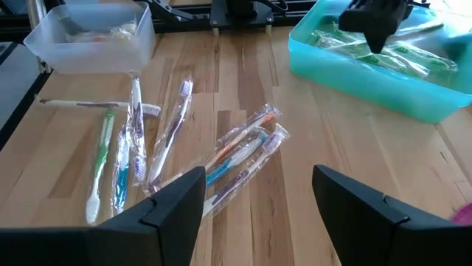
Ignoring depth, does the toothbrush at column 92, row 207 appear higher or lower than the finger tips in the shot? Lower.
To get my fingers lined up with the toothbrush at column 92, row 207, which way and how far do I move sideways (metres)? 0.184 m to the left.
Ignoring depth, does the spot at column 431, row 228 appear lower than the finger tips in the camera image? Yes.
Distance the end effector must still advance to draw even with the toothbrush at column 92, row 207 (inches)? 5.2 in.
